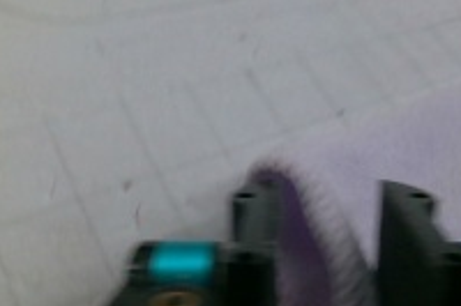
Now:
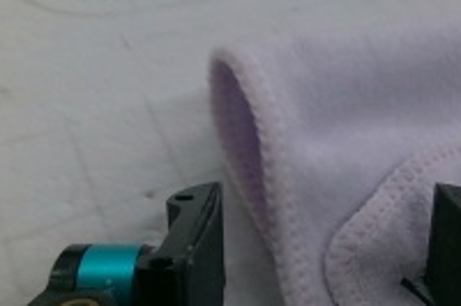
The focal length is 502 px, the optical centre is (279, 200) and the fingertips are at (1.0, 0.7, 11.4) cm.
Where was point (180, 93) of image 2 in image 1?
[153, 92]
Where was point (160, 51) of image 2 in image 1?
[133, 54]
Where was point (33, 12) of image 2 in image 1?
[10, 18]
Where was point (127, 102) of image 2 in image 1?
[103, 101]
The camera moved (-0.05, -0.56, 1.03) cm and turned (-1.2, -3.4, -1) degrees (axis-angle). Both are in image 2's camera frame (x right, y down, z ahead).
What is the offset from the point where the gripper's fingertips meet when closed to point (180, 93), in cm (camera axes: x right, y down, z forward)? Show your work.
In image 1: (153, 92)
Lens distortion: small
With the camera's turn undone = (153, 92) rotated by (1.2, 3.4, 1) degrees = (186, 81)
Shift in y = 81 - 93 = -12 px
Pixels from centre = 81 - 200 = -119 px
Depth = (focal length * move down - pixels from centre * move ahead) / shift = (502 * (-0.56) - (-119) * 1.03) / (-12) = (-281.12 - (-122.57)) / (-12) = -158.55 / (-12) = 13.2 cm
Right of the camera = (x - centre x) * depth / focal length = (180 - 279) * 13.2 / 502 = -2.6 cm
Down from the camera = (y - centre y) * depth / focal length = (93 - 200) * 13.2 / 502 = -2.8 cm
From the fingertips = (right, down, depth) - fingertips = (-2.6, -2.8, 13.2) - (1.0, 0.7, 11.4) = (-3.6, -3.5, 1.8) cm
Between the fingers? no
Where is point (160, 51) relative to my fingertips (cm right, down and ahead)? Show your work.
In image 1: (133, 54)
Lens distortion: small
With the camera's turn undone = (133, 54) rotated by (1.2, 3.4, 1) degrees = (167, 43)
Shift in y = 43 - 51 = -8 px, too small to triangulate
Depth by eye: about 13.7 cm
Right of the camera = (x - centre x) * depth / focal length = (160 - 279) * 13.7 / 502 = -3.2 cm
Down from the camera = (y - centre y) * depth / focal length = (51 - 200) * 13.7 / 502 = -4.1 cm
From the fingertips = (right, down, depth) - fingertips = (-3.2, -4.1, 13.7) - (1.0, 0.7, 11.4) = (-4.2, -4.8, 2.3) cm
Between the fingers? no
